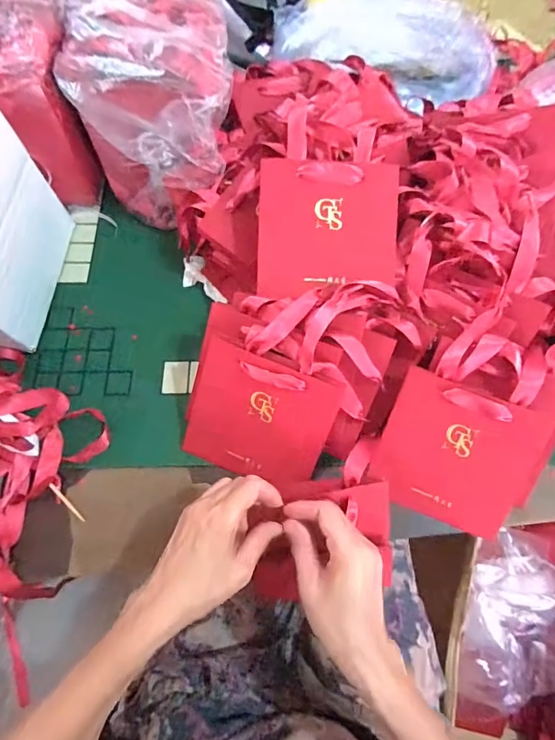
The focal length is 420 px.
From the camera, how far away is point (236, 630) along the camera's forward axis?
459 millimetres

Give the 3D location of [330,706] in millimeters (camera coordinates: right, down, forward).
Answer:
(58, 362, 454)

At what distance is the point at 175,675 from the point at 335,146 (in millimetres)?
583

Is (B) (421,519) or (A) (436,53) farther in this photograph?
(A) (436,53)

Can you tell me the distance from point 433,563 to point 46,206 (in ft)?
2.61

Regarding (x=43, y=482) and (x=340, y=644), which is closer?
(x=340, y=644)

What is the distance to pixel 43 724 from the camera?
0.950ft

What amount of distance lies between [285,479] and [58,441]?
24.5cm

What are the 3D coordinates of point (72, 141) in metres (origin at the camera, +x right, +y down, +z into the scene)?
(-0.252, -0.282, 0.527)

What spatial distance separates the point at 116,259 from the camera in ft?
1.83

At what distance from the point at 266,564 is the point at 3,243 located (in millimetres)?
445

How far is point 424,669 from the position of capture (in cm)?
45.3

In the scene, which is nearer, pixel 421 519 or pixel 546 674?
pixel 421 519

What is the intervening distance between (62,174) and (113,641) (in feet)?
1.72

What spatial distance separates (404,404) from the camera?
1.389ft

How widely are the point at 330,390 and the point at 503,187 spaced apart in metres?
0.28

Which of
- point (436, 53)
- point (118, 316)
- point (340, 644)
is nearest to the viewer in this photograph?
point (340, 644)

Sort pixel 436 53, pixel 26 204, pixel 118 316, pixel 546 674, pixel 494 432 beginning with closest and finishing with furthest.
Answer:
pixel 494 432, pixel 26 204, pixel 118 316, pixel 436 53, pixel 546 674

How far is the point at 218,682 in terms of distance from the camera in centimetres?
43.0

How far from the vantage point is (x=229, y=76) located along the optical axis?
45.2 centimetres

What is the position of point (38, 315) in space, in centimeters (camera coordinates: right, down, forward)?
(-28.8, -6.6, 51.6)

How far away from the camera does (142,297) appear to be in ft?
1.80

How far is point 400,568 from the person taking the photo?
46.9 cm
